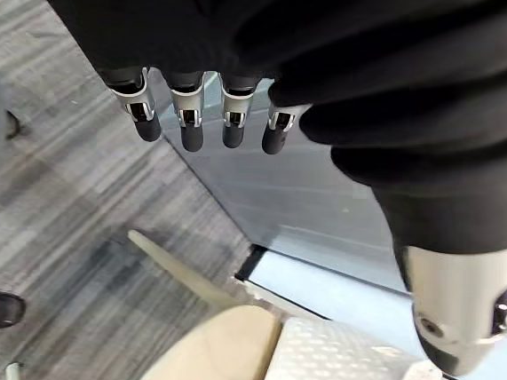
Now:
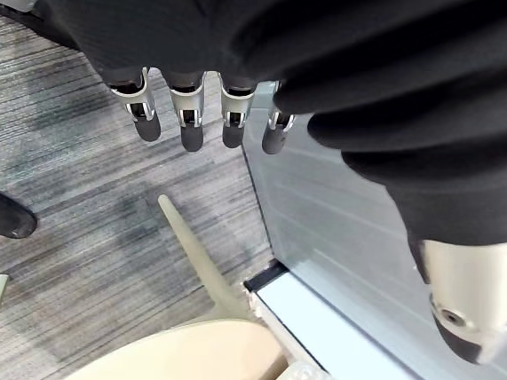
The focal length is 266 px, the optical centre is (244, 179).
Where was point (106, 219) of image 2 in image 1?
[87, 274]
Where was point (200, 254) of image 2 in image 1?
[185, 269]
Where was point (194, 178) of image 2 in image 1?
[155, 205]
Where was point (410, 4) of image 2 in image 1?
on the gripper
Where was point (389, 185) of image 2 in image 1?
on the gripper
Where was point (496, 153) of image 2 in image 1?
on the gripper
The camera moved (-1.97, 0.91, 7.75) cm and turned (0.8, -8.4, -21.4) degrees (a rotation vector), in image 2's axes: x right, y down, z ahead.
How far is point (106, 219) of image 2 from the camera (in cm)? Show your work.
In image 1: (87, 274)
Lens distortion: small
Corrected for the turn = (87, 274) rotated by (-0.8, 8.4, 21.4) degrees = (113, 218)
Parallax in x = 113 - 106 = 7 px, too small to triangulate
Depth ≈ 60.6 cm
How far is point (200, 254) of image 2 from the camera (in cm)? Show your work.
In image 1: (185, 269)
Lens distortion: small
Corrected for the turn = (185, 269) rotated by (-0.8, 8.4, 21.4) degrees = (195, 250)
Parallax in x = 195 - 200 = -5 px, too small to triangulate
Depth ≈ 43.5 cm
